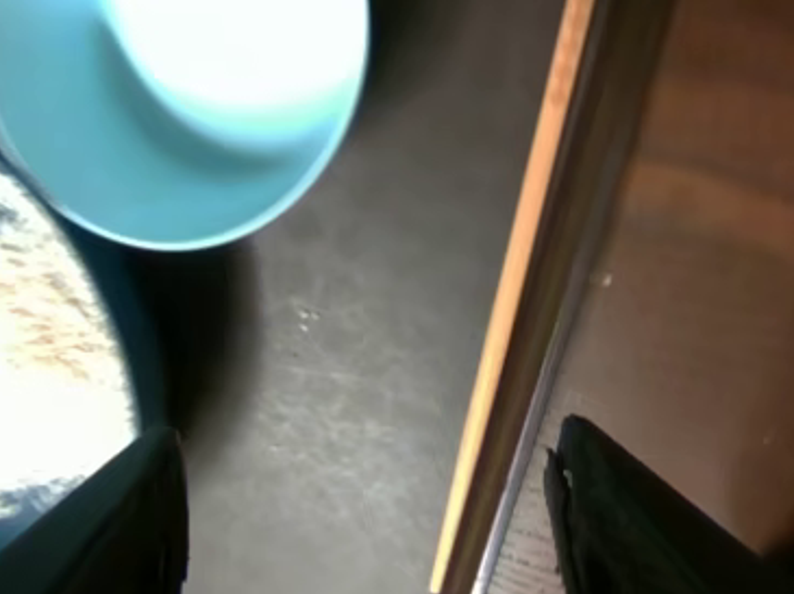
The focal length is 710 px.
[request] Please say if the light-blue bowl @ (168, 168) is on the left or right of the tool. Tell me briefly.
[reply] Left, judging by the image.
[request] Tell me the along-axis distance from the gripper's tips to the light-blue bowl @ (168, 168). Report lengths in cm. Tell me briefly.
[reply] Close to 14.5 centimeters.
